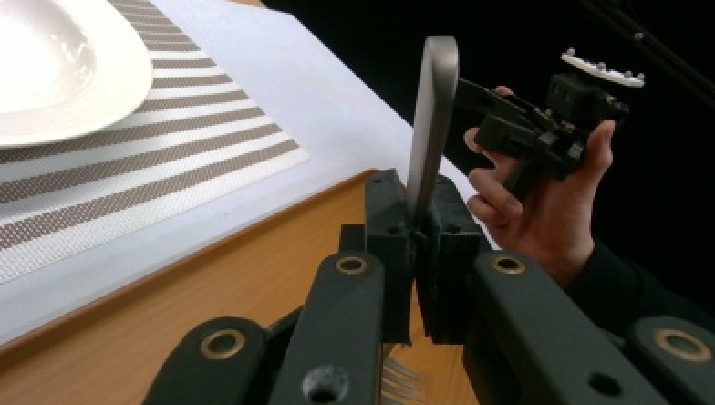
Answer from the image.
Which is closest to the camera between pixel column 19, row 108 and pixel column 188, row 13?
pixel column 19, row 108

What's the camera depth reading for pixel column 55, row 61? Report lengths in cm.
24.4

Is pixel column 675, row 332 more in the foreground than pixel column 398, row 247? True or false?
True

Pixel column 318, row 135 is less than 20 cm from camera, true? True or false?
False

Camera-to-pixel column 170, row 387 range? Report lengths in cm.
5.1

